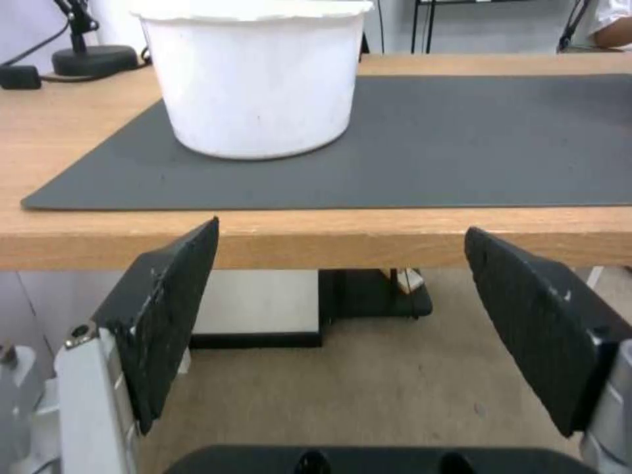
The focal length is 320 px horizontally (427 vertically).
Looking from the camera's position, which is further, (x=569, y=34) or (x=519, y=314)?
(x=569, y=34)

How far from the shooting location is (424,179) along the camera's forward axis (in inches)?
10.90

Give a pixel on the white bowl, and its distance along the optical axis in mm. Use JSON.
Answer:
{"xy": [253, 75], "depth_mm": 259}

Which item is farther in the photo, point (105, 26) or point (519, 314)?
point (105, 26)

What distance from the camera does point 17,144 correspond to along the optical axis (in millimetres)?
344

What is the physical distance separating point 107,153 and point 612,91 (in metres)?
0.727

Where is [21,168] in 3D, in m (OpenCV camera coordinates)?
(-0.276, -0.050, 0.300)

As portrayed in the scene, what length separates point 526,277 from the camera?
94 mm

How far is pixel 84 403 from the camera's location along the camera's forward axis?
65mm

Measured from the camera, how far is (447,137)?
0.353 m

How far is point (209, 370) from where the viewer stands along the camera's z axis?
3.649 feet

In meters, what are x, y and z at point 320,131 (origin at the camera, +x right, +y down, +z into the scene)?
(0.006, -0.078, 0.311)

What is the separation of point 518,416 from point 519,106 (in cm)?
84.7

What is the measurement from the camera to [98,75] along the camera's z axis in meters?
0.591

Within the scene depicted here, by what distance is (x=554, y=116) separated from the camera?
415 millimetres

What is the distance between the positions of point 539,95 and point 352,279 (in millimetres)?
924

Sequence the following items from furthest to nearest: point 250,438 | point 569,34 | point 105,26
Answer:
1. point 569,34
2. point 250,438
3. point 105,26

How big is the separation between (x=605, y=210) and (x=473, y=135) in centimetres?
14.1
